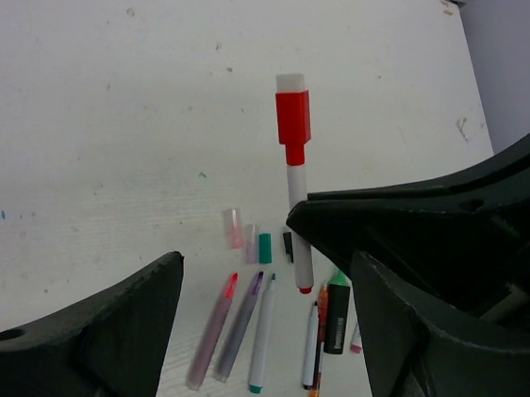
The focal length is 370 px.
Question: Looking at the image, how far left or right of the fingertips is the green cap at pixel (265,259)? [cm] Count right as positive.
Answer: -1.8

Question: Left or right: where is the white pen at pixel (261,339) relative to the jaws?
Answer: left

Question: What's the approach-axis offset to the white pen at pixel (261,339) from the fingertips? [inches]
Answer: 2.1

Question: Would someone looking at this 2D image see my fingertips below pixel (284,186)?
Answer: yes

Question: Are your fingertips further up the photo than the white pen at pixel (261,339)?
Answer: yes

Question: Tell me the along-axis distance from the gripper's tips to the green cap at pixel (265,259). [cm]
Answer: 12.3

